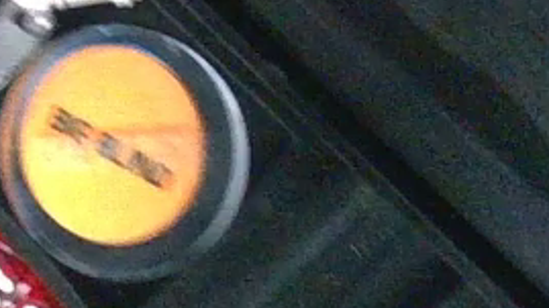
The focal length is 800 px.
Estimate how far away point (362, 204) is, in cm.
18.5
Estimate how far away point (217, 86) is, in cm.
19.0
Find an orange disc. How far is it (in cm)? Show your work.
Pixel: (113, 129)
Edge pixels: (111, 45), (111, 245)
Apparent size = 245 - 45 = 200 px
Physical size: about 5.0 cm
Distance = focal length * physical size / apparent size = 800 * 5.0 / 200 = 20.0 cm
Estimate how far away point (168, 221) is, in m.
0.196
